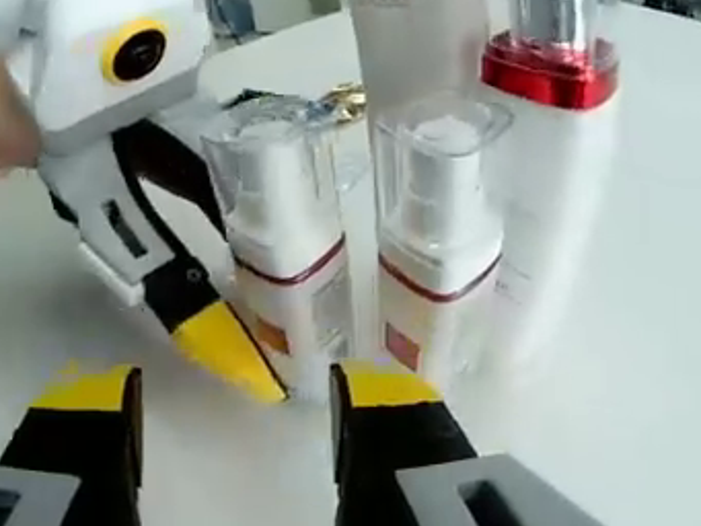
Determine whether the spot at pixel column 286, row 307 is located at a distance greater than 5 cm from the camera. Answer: Yes
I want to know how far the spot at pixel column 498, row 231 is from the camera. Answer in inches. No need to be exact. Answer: The spot at pixel column 498, row 231 sits about 4 in away.
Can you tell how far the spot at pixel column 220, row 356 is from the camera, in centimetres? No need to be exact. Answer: It's roughly 15 cm from the lens.
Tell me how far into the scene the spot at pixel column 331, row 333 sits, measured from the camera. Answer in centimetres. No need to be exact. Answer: 15 cm, roughly.
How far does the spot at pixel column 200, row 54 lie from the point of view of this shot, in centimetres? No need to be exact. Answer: 15 cm.
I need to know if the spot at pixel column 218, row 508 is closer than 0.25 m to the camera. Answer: Yes
